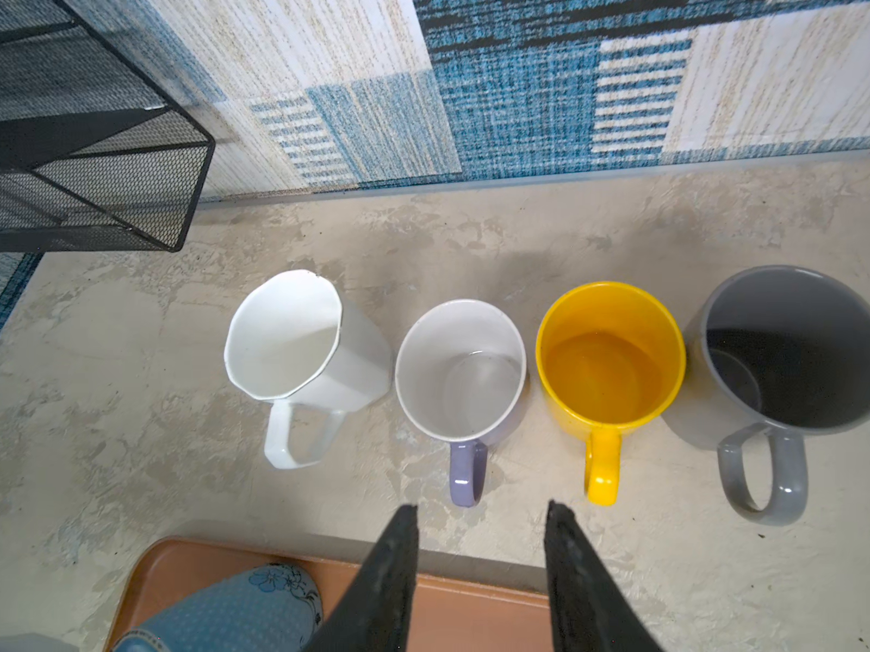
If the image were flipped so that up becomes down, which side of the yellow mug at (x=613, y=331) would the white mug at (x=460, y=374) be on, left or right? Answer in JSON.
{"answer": "left"}
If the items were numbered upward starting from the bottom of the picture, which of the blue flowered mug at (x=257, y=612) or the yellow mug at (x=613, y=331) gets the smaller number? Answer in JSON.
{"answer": "the blue flowered mug"}
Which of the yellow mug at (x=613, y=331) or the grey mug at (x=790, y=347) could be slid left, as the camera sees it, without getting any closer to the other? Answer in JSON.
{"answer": "the yellow mug"}
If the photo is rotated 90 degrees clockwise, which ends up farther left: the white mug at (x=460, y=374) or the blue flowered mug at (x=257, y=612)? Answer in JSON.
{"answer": "the blue flowered mug"}
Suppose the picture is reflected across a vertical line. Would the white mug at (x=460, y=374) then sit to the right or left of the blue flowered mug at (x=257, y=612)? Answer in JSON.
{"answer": "left"}
